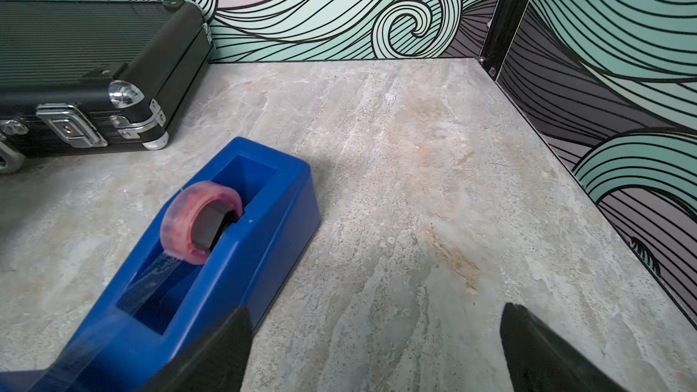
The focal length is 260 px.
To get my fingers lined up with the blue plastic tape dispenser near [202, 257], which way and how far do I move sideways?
8.7 centimeters to the left
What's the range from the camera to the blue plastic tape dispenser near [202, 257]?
13.4 centimeters
